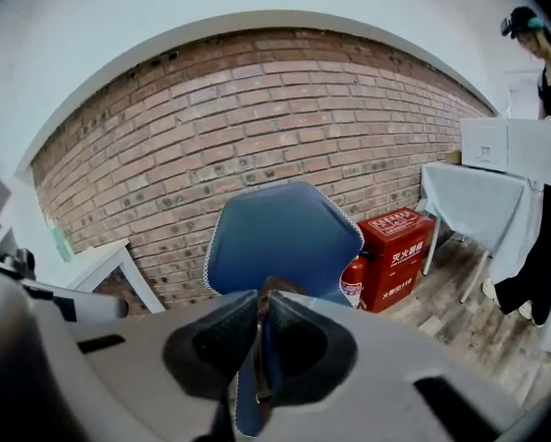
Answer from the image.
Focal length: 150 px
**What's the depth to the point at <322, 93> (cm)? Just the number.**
50.0

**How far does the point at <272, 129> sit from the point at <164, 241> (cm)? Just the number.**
64.7

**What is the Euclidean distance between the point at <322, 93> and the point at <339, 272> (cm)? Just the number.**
67.8

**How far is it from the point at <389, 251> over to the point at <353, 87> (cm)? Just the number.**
72.3

